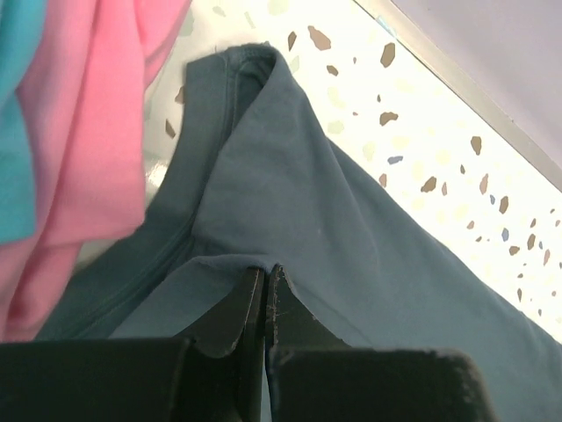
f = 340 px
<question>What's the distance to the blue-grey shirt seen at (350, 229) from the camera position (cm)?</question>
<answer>Roughly 25.5 cm from the viewpoint.</answer>
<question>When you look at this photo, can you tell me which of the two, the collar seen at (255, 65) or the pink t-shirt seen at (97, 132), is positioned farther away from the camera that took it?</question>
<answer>Looks like the collar.</answer>
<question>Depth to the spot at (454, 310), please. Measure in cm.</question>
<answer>It's roughly 32.8 cm from the lens.</answer>
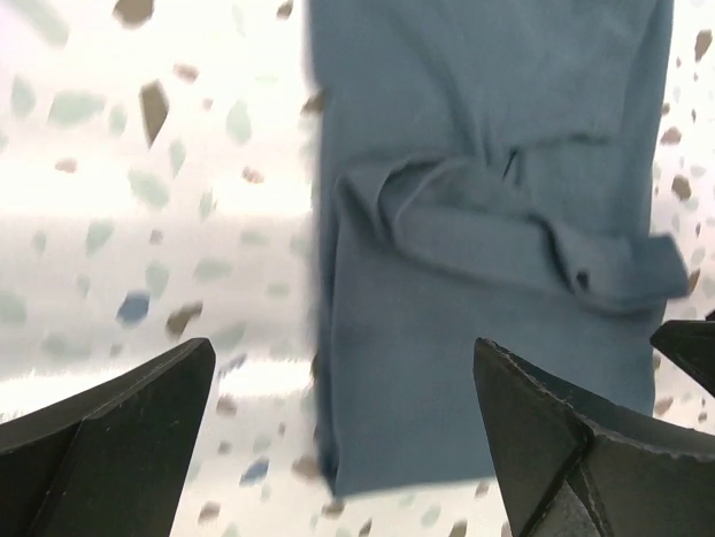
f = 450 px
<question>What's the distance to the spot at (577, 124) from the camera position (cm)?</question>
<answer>Roughly 28.0 cm from the viewpoint.</answer>
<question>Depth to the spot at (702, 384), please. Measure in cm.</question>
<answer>It's roughly 19.3 cm from the lens.</answer>
